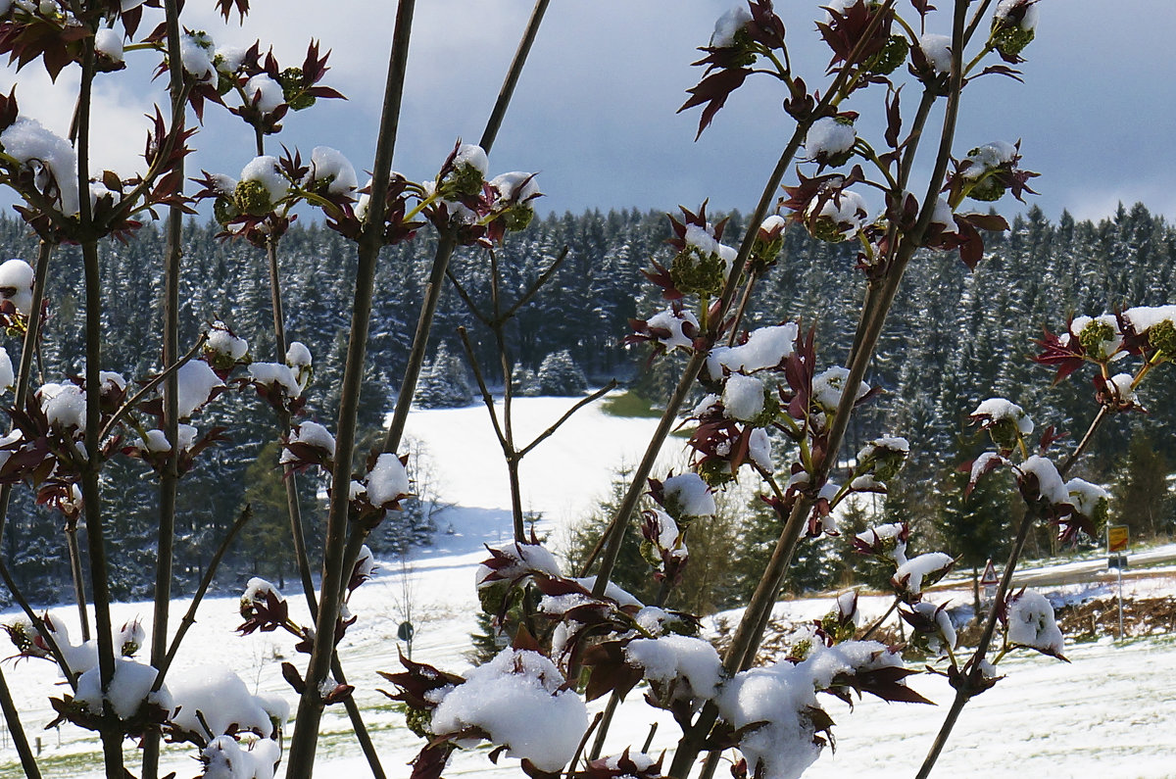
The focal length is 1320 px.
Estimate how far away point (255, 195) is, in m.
0.646
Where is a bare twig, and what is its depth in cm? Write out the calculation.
Position in the image: (199, 597)
Edge pixels: (152, 689), (246, 505)
Size in pixels = √((246 − 152)² + (689 − 505)²) = 207 px
True size ≈ 11.1 cm
Depth = focal length × true size / size in pixels = 1320 × 11.1 / 207 = 70.8 cm
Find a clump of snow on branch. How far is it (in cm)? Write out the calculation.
Position in the image: (223, 704)
Edge pixels: (171, 691), (284, 719)
Size in pixels = √((284 − 171)² + (719 − 691)²) = 116 px
True size ≈ 6.9 cm
Depth = focal length × true size / size in pixels = 1320 × 6.9 / 116 = 78.5 cm
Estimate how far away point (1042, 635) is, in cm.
85.4
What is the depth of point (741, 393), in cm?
60.3
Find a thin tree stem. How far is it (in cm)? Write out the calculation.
Position in the image: (690, 372)
Edge pixels: (595, 595), (800, 124)
Size in pixels = √((800 − 595)² + (595 − 124)²) = 514 px
True size ≈ 25.1 cm
Depth = focal length × true size / size in pixels = 1320 × 25.1 / 514 = 64.5 cm
